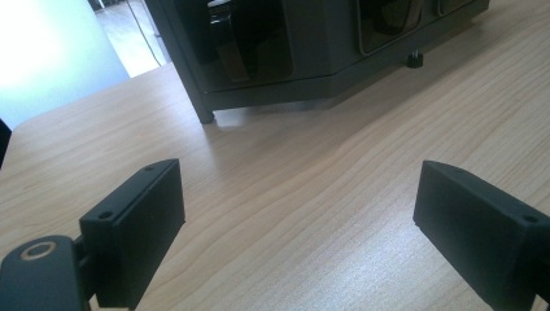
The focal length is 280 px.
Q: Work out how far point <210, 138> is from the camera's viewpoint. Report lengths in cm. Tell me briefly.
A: 24.7 cm from the camera.
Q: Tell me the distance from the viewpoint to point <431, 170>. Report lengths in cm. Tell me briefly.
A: The depth is 8.6 cm.
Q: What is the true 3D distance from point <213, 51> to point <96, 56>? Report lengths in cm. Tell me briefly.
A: Looks like 171.9 cm.
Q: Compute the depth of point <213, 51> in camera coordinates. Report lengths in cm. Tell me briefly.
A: Around 21.3 cm.
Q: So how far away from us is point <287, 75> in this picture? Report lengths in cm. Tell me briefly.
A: It's roughly 21.7 cm from the lens.
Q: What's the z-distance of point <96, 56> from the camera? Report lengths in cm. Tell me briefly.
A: Maybe 156.3 cm.
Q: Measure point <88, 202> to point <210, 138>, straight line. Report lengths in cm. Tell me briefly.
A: 10.5 cm or so.
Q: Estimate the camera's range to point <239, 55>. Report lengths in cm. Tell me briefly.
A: 18.7 cm from the camera.
